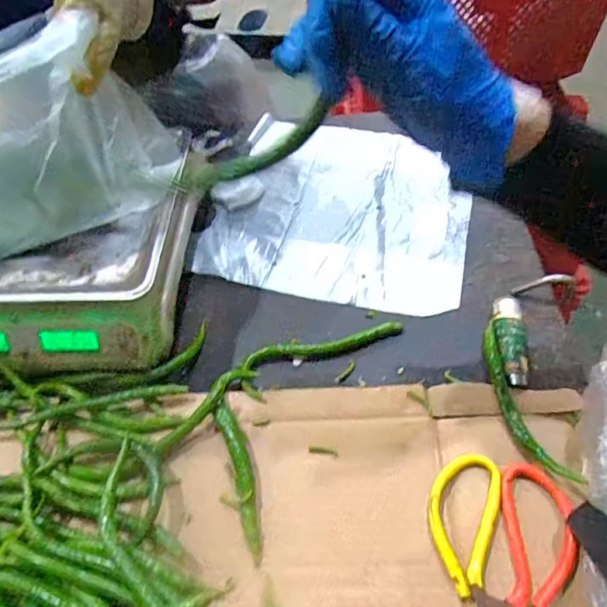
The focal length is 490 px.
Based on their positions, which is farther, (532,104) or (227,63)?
(227,63)

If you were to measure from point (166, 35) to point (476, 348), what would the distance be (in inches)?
23.97

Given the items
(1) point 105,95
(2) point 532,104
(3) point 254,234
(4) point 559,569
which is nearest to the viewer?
(2) point 532,104

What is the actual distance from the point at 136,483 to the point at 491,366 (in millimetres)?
344

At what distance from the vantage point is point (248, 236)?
615 mm

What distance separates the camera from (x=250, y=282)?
1.879 feet

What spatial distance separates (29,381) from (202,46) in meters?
0.552

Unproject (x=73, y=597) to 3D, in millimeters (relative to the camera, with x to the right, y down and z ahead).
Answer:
(-169, 215, 359)

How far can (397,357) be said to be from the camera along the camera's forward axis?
509mm

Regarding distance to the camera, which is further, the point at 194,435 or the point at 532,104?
the point at 194,435

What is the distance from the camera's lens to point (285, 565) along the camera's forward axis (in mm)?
391

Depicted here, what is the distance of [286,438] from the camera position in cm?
45.1

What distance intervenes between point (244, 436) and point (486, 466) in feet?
0.698

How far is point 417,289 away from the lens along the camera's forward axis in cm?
54.8

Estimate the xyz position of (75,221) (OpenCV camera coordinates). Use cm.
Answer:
(-21.4, -7.7, 46.0)

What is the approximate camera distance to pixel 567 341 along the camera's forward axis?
504 millimetres

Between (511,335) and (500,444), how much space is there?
0.355ft

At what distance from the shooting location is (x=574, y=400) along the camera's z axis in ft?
1.436

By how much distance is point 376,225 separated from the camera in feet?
2.012

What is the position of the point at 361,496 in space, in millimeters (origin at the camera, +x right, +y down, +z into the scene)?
(50, 166, 422)

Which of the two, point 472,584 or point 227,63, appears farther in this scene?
point 227,63

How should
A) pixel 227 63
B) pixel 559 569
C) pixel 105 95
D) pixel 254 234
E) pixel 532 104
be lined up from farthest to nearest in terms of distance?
pixel 227 63 > pixel 254 234 > pixel 105 95 > pixel 559 569 > pixel 532 104

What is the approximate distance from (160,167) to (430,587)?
1.499 ft
